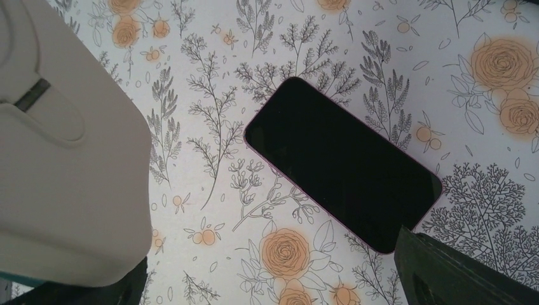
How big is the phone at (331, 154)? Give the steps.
Physical size ≈ 14.7 cm
Edges: (266, 102), (418, 223)
Size in the image = √((418 − 266)² + (223 − 102)²) = 194 px
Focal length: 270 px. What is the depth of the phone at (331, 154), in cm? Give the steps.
Depth = focal length × physical size ÷ size in the image = 270 × 14.7 ÷ 194 = 20.5 cm
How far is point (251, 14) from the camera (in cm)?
24.4
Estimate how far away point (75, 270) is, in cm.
6.2
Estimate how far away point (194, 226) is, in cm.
23.3
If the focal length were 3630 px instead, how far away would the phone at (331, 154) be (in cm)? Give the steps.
Depth = focal length × physical size ÷ size in the image = 3630 × 14.7 ÷ 194 = 275.1 cm
